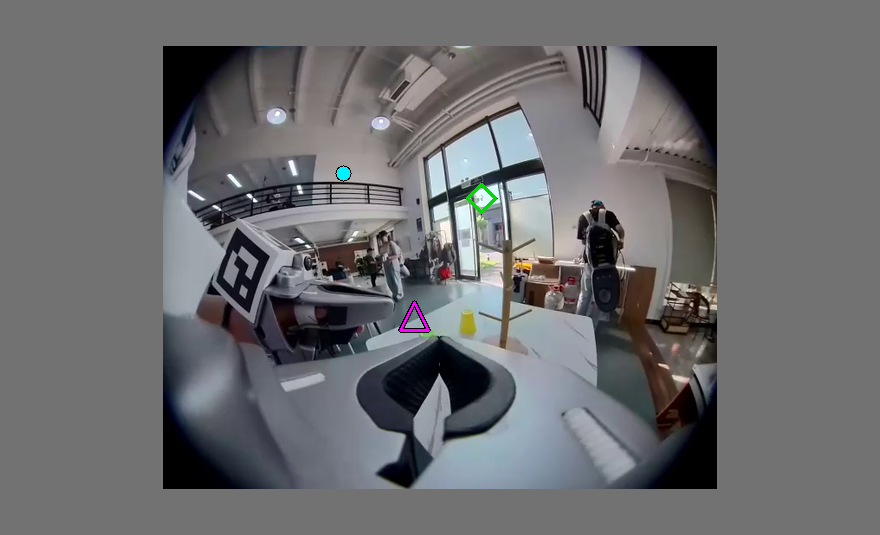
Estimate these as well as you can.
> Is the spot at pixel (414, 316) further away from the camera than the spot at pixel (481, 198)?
Nope.
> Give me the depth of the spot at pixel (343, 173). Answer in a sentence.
The spot at pixel (343, 173) sits about 318 cm away.
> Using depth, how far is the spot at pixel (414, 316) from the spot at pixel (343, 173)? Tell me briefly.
Roughly 502 cm.
